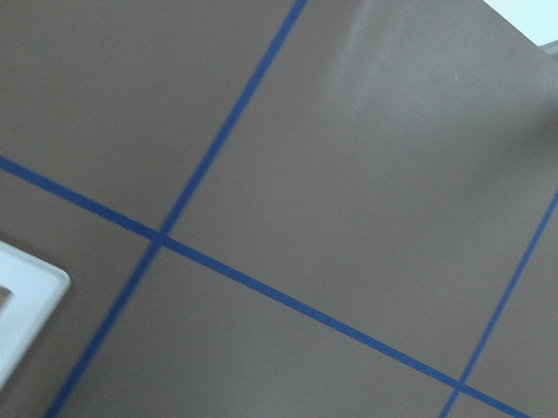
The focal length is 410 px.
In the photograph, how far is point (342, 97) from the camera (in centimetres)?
41.7

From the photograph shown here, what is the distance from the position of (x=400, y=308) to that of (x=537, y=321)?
0.20m

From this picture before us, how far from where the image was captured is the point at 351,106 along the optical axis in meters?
0.42

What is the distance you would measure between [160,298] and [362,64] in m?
0.31

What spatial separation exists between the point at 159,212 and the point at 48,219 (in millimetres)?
94

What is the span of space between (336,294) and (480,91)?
28.4 cm

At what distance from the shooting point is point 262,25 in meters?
0.39

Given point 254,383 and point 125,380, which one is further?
point 254,383

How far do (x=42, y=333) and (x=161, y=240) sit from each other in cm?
13.1

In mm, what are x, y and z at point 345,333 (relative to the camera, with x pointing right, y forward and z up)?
(72, 442, -133)

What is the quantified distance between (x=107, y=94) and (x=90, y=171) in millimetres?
70

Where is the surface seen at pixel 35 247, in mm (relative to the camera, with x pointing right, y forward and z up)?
(-212, 352, -32)

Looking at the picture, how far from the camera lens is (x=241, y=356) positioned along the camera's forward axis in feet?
1.35

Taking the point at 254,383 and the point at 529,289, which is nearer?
the point at 254,383

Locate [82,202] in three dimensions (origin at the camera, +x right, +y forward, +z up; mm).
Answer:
(-175, 360, 8)

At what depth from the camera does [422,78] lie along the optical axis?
0.44 m

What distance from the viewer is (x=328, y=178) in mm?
421

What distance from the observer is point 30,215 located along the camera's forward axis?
1.146 feet

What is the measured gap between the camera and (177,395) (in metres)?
0.40

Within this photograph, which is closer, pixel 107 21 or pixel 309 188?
pixel 107 21

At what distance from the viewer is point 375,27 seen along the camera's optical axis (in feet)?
1.38

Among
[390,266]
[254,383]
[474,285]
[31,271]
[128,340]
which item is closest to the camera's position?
[31,271]

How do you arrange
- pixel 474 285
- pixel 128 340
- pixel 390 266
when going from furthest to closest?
pixel 474 285
pixel 390 266
pixel 128 340
